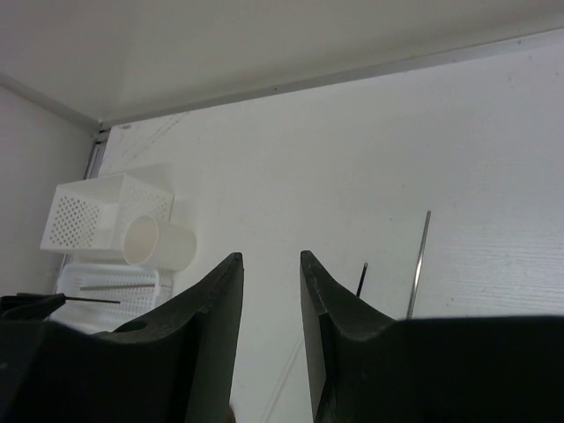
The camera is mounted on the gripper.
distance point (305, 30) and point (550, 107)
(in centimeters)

30.2

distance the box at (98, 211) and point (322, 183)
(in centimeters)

47.9

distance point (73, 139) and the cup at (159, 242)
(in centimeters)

56.5

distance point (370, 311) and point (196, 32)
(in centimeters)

51.8

